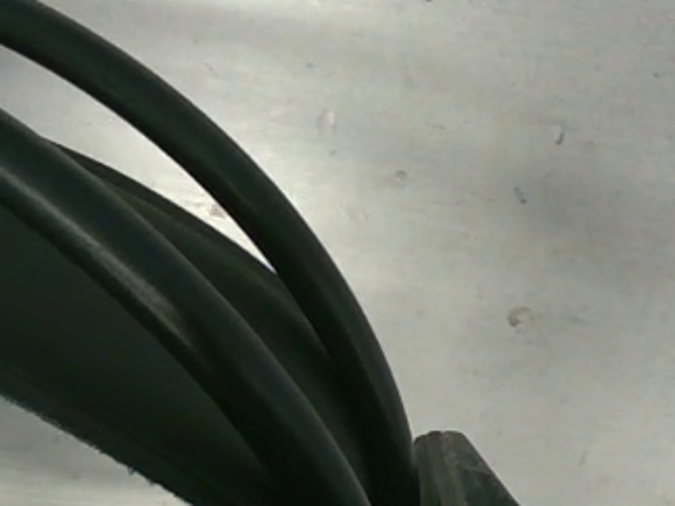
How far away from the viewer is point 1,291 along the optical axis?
84 millimetres

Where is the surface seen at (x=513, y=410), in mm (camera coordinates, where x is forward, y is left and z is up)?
(235, -46, -42)

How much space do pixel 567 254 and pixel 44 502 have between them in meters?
0.160

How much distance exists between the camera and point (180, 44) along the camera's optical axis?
0.212m

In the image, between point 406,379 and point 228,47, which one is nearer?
point 228,47

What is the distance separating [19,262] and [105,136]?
14.5 cm

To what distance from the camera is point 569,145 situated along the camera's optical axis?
0.211 m

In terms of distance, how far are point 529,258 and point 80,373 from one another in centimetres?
15.5

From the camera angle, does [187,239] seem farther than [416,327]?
No

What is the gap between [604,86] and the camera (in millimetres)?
206

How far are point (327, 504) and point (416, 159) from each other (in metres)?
0.139

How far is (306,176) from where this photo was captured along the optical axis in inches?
8.63

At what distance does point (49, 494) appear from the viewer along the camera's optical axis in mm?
255

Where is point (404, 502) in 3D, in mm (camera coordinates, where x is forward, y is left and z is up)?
(106, -8, -30)

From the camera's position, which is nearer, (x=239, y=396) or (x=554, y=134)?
(x=239, y=396)

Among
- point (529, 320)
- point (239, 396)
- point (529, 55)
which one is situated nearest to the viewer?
point (239, 396)

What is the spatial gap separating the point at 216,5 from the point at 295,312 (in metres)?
0.120

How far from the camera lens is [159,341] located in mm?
86

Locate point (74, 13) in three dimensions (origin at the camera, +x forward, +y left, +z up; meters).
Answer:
(0.212, 0.058, 0.053)

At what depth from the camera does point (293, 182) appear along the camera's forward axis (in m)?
0.220

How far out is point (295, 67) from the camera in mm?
211

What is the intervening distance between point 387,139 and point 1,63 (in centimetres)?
9.3

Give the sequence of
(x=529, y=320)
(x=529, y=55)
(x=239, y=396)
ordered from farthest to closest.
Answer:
(x=529, y=320)
(x=529, y=55)
(x=239, y=396)
